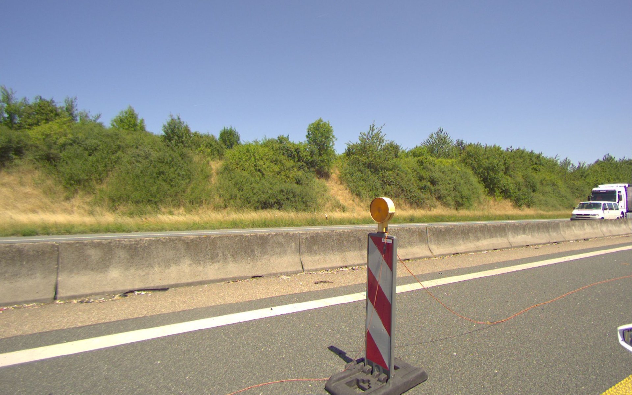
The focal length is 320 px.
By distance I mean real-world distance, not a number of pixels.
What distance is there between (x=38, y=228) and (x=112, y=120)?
1979 cm

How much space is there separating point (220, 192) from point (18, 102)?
19.2 metres

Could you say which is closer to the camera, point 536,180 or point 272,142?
point 272,142

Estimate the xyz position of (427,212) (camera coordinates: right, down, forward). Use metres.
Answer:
(11.68, 1.29, 34.65)

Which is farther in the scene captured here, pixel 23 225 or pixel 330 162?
pixel 330 162

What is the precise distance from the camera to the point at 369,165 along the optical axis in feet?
135

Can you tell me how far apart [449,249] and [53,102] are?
1490 inches

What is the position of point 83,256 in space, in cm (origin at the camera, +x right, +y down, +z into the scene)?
(-350, 82, 484)

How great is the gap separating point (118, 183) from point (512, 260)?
25040mm

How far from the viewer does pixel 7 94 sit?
28126 mm

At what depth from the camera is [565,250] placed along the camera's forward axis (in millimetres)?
9879

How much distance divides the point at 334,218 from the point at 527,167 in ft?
191

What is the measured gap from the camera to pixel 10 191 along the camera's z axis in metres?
21.0

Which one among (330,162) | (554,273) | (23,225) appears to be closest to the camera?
(554,273)

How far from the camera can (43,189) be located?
72.6ft

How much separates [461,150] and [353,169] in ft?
85.6

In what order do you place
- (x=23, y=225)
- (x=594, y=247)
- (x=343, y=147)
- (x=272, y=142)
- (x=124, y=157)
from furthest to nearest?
(x=343, y=147) > (x=272, y=142) > (x=124, y=157) > (x=23, y=225) > (x=594, y=247)

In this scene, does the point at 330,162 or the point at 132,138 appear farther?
the point at 330,162

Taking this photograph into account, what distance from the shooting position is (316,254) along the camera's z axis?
275 inches

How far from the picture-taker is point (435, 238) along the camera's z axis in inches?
360

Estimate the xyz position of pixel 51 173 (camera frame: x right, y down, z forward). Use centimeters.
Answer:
(-1914, -177, 2322)

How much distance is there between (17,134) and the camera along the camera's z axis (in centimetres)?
2359

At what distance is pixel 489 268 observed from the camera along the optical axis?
714 centimetres
